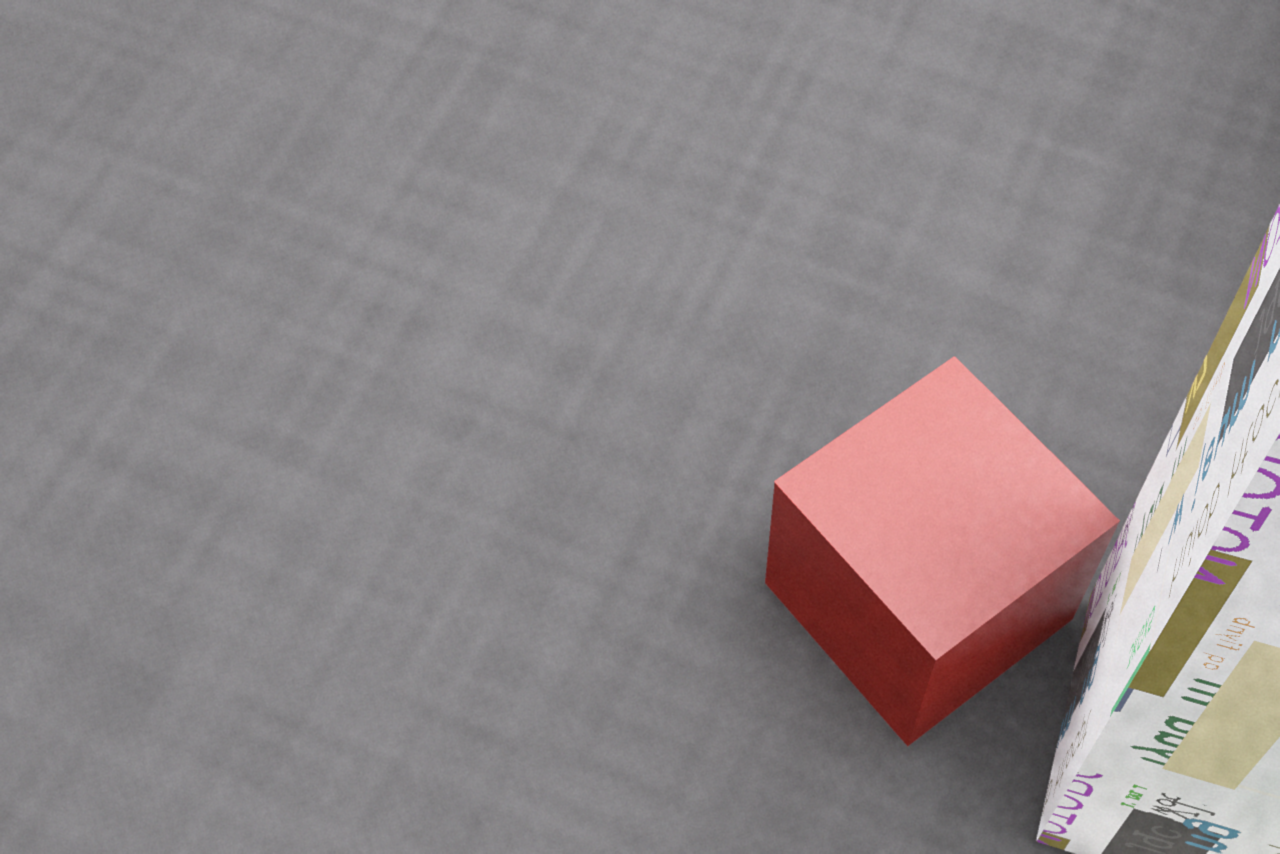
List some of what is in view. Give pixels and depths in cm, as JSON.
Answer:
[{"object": "block", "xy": [933, 547], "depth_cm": 27.6}]

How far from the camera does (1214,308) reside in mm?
343

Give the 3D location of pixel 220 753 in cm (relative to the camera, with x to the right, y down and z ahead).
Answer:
(-7.2, 5.6, 30.2)

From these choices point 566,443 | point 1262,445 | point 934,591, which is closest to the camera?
point 1262,445

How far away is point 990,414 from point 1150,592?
6.1 centimetres

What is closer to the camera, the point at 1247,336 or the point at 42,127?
the point at 1247,336

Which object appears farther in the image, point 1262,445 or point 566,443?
point 566,443

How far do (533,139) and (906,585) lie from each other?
0.14 m

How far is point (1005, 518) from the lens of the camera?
0.912ft

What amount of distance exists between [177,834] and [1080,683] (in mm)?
153

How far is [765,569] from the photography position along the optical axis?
31.7cm

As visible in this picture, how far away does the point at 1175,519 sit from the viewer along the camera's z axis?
22.8 cm

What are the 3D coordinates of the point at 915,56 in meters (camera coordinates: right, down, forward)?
(0.059, -0.080, 0.377)

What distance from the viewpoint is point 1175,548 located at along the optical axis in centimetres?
22.1

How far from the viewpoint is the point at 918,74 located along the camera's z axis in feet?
1.23

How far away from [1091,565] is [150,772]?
16.3cm

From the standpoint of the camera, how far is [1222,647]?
0.21 m

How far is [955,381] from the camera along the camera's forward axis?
291 mm
